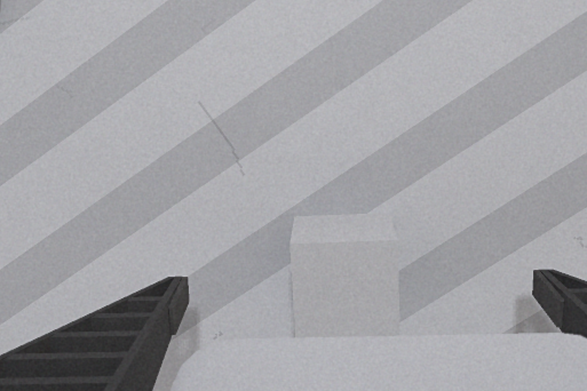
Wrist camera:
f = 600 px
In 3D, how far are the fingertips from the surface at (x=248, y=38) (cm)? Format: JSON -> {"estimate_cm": 6}
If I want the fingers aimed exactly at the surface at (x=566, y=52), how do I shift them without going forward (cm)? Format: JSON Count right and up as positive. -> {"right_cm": 5, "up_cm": 5}
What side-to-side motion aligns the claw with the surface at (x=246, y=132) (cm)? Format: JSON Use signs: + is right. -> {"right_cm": -3}
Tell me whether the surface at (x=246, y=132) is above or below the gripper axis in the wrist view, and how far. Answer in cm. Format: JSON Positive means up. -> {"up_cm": 3}
